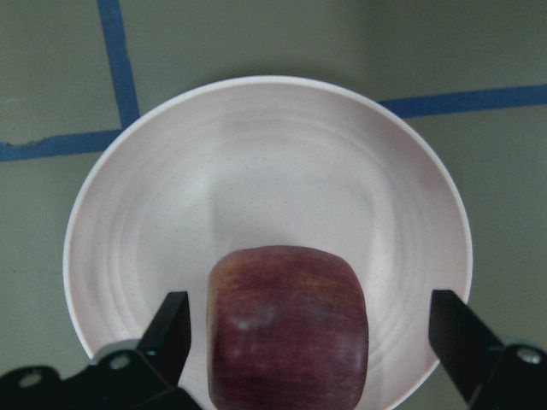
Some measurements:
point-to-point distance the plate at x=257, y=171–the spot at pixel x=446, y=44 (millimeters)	108
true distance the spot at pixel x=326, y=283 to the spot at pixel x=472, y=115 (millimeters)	117
